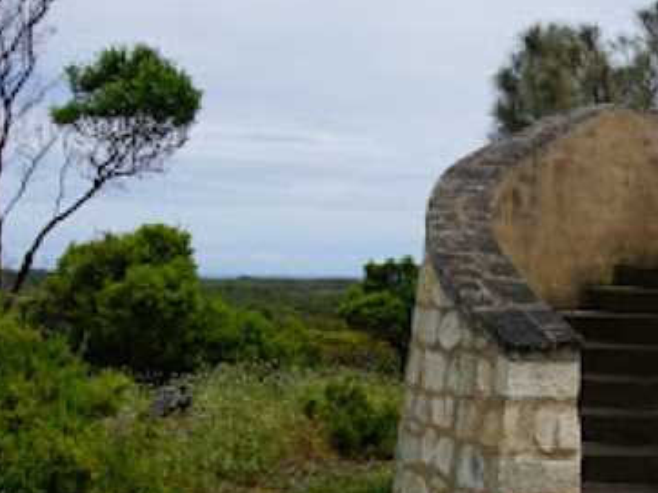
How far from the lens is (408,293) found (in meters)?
15.5

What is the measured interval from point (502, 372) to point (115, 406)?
120 inches

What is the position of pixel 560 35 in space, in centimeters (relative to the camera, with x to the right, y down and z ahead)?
(470, -428, 2110)

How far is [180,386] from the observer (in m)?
11.8

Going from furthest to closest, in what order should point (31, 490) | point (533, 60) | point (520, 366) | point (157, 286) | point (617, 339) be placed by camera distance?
point (533, 60)
point (157, 286)
point (617, 339)
point (31, 490)
point (520, 366)

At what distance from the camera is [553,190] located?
265 inches

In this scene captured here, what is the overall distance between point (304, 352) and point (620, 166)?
8017 millimetres

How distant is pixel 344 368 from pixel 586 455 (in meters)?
8.37

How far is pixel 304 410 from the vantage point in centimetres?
936

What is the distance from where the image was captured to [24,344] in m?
6.08

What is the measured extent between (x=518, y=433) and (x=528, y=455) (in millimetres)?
89

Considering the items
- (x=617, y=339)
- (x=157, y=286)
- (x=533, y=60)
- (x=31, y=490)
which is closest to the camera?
(x=31, y=490)

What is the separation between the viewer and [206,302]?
14.2 meters

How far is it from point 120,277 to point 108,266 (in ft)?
0.70

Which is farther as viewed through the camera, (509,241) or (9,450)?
(509,241)

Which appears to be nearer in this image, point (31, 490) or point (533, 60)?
point (31, 490)

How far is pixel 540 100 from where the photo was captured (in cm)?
2090

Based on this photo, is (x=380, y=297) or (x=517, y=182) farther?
(x=380, y=297)

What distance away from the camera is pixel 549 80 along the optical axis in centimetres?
2075

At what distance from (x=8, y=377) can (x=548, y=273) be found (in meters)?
3.21

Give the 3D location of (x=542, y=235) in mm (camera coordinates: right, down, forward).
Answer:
(1368, -70, 6658)

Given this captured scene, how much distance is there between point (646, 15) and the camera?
2014 cm

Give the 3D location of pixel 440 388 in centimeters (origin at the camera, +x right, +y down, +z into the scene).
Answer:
(49, 62, 459)
